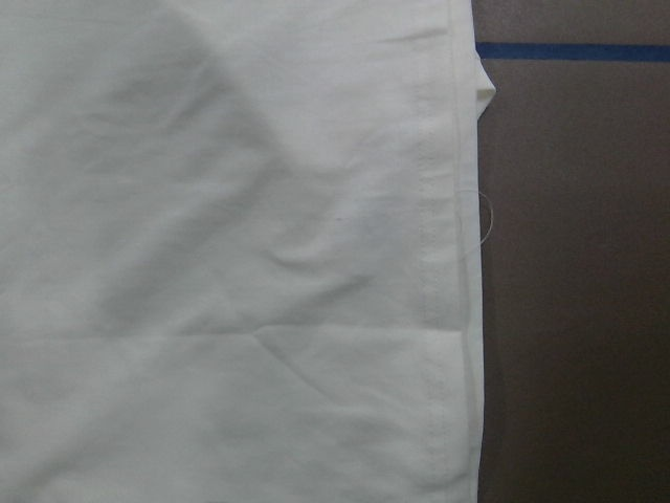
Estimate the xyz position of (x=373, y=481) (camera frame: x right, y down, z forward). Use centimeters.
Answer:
(1.9, 12.2, 25.6)

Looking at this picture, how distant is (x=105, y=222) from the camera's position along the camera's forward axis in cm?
27.5

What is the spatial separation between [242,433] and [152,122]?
183 millimetres

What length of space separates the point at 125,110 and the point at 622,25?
29.5cm

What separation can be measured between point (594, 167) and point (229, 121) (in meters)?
0.208

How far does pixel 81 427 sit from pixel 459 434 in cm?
20.2

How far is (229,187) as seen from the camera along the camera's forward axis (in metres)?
0.275

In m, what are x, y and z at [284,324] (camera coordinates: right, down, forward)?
(-0.029, 0.041, 0.266)

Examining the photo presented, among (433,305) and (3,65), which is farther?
(3,65)

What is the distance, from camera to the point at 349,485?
0.839 ft

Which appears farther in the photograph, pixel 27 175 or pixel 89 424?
pixel 27 175

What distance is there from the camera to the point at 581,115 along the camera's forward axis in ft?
0.904

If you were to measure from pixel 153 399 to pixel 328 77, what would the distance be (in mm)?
205

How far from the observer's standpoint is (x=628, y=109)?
0.275m

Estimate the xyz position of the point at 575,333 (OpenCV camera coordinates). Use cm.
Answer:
(12.9, 4.5, 26.1)

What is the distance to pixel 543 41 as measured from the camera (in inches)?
11.08

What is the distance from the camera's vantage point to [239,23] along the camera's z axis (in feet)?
0.942

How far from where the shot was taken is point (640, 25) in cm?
28.1

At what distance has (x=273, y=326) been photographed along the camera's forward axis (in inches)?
10.47

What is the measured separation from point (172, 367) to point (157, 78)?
166 millimetres
